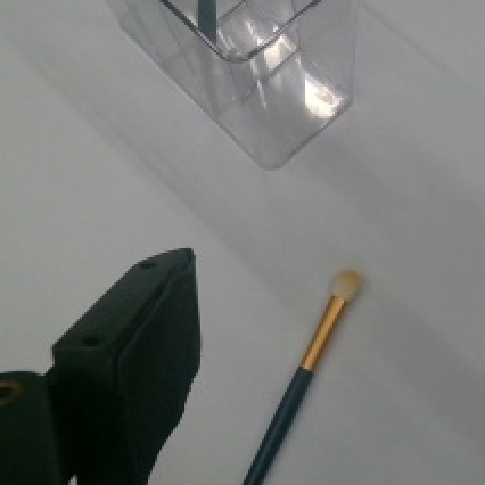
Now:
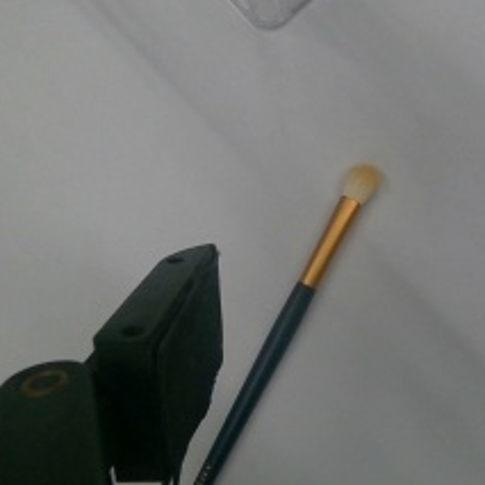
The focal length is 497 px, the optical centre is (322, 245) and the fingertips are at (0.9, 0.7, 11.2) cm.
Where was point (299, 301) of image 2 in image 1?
[300, 383]
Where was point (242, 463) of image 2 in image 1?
out of view
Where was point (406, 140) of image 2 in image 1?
[383, 249]
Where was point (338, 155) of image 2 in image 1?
[327, 265]
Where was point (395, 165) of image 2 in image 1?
[376, 268]
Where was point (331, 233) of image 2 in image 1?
[324, 325]
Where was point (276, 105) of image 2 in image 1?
[278, 226]
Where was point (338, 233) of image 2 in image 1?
[330, 325]
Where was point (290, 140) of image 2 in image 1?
[289, 253]
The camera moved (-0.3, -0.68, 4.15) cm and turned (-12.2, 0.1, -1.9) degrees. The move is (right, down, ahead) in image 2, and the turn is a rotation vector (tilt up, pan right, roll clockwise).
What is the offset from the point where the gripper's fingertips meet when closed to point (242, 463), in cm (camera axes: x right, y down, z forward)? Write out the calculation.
In image 1: out of view, so can't triangulate
Estimated depth ≈ 17.7 cm
Right of the camera = (x − centre x) × depth ÷ focal length = (242 − 322) × 17.7 ÷ 497 = -2.8 cm
Down from the camera = (y − centre y) × depth ÷ focal length = (463 − 245) × 17.7 ÷ 497 = 7.8 cm
Offset = (right, down, depth) − fingertips = (-2.8, 7.8, 17.7) − (0.9, 0.7, 11.2) = (-3.7, 7.1, 6.5) cm
Between the fingers? no
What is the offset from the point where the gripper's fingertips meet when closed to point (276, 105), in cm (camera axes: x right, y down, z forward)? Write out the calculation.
In image 1: (278, 226)
Lens distortion: small
Corrected for the turn = (278, 226) rotated by (12.2, -0.1, 1.9) degrees = (278, 116)
Disparity in y = 116 − 105 = 11 px
Pixels from centre = 116 − 245 = -129 px
Depth = (focal length × move down − pixels from centre × move ahead) ÷ disparity = (497 × (-0.68) − (-129) × 4.15) ÷ 11 = (-337.96 − (-535.35)) ÷ 11 = 197.39 ÷ 11 = 17.9 cm
Right of the camera = (x − centre x) × depth ÷ focal length = (276 − 322) × 17.9 ÷ 497 = -1.7 cm
Down from the camera = (y − centre y) × depth ÷ focal length = (105 − 245) × 17.9 ÷ 497 = -5.0 cm
Offset = (right, down, depth) − fingertips = (-1.7, -5.0, 17.9) − (0.9, 0.7, 11.2) = (-2.6, -5.7, 6.7) cm
Between the fingers? no
